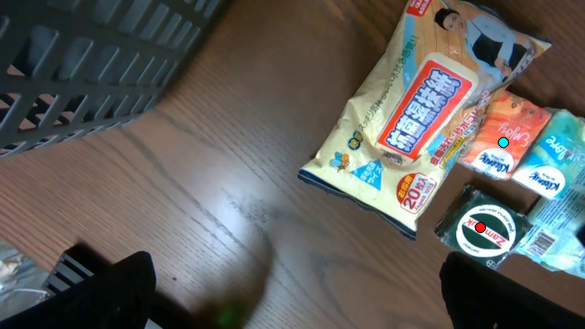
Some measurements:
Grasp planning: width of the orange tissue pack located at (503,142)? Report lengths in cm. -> 4.7
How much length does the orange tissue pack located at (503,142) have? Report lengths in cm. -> 7.4
